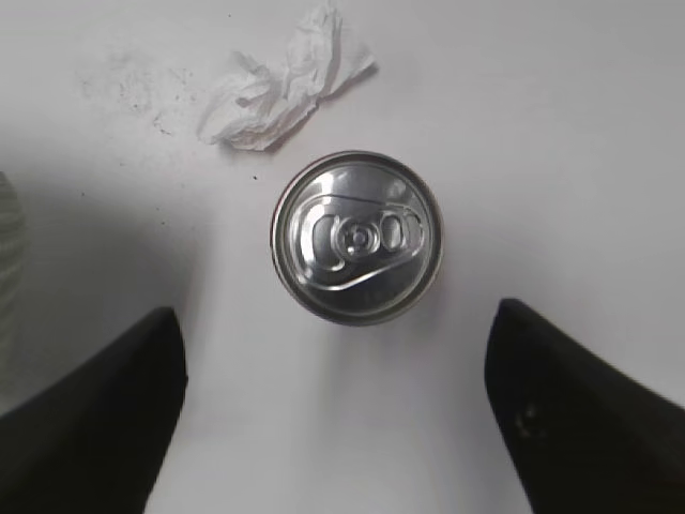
Input: Please tell me the depth of pixel (9,120) as seen from the camera. A rough figure will do.
Output: Roughly 29 centimeters.
Input: i need the depth for pixel (186,30)
A rough figure will do.
Output: Around 29 centimeters.
Input: How far from pixel (246,457) is pixel (607,132)? A rough figure will do.
Output: Approximately 29 centimeters.
Input: What's the z-distance of pixel (607,132) from the camera? A rough figure will do.
Output: 31 centimeters from the camera.
Input: In the actual world, pixel (305,383) is how far from pixel (9,120)? A rough figure will do.
Output: About 22 centimeters.
Input: Looking at this photo, would you say pixel (245,291) is nearer to the camera than pixel (584,404)?
Output: Nope
